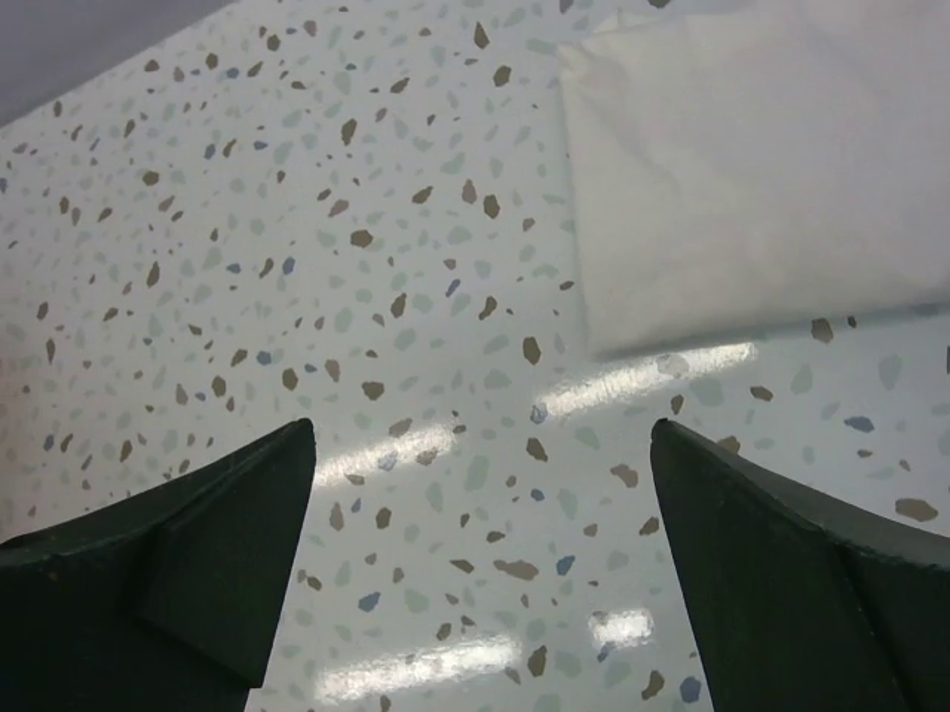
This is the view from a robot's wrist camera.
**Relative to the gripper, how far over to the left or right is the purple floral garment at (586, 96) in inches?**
can't see any purple floral garment

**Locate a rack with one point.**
no rack in this image

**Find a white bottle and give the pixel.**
no white bottle in this image

